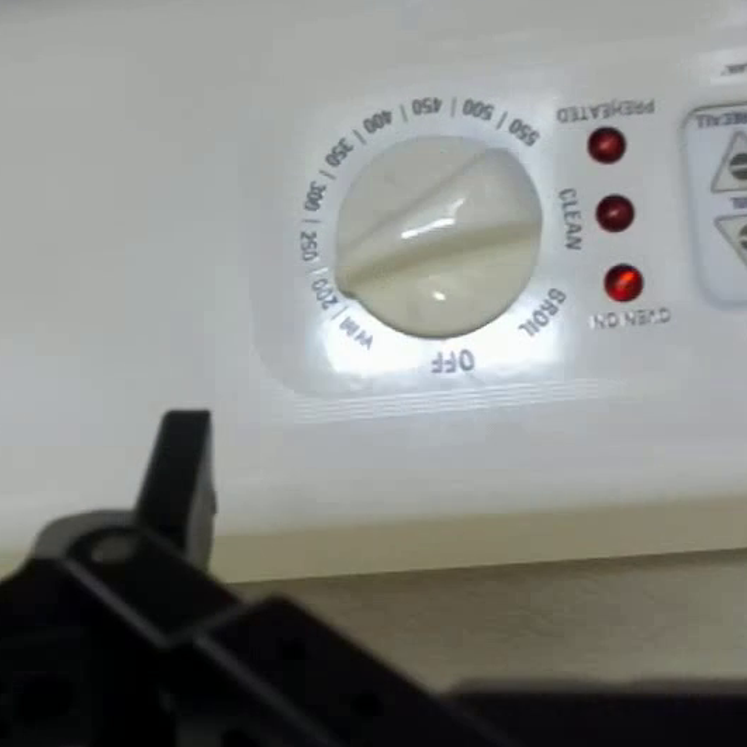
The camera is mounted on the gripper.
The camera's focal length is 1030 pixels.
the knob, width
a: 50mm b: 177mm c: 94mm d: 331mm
a: 50mm
